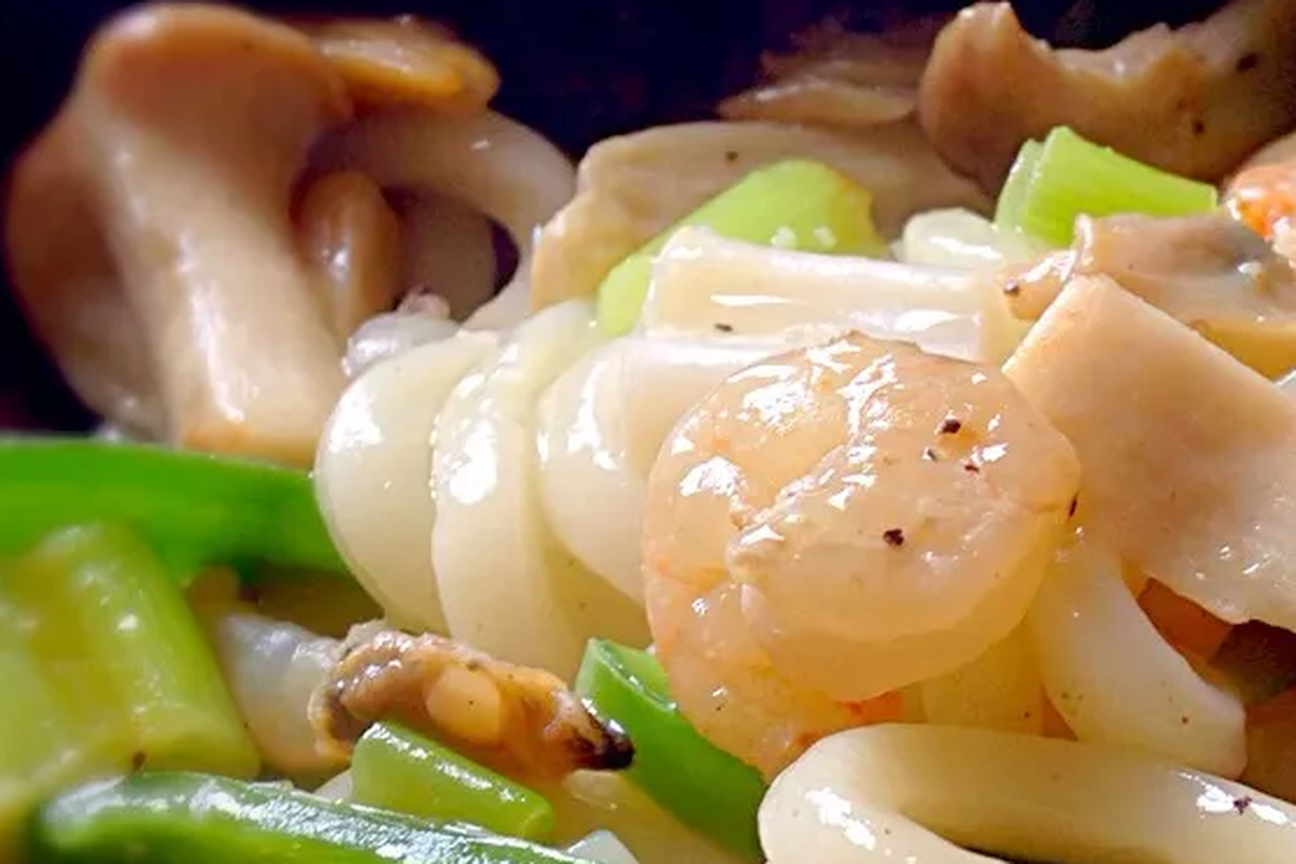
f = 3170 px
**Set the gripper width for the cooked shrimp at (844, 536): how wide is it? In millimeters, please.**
Side to side, the width of the cooked shrimp at (844, 536) is about 17 mm.

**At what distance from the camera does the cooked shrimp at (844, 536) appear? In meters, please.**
The cooked shrimp at (844, 536) lies at roughly 0.146 m from the camera.

